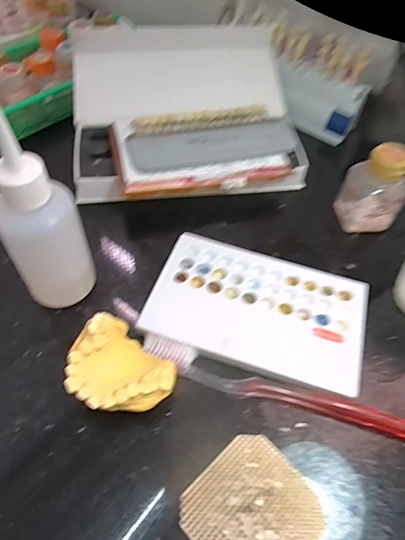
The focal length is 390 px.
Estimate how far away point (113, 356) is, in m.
0.23
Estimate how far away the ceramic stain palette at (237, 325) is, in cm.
29.3
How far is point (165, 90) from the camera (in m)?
0.36
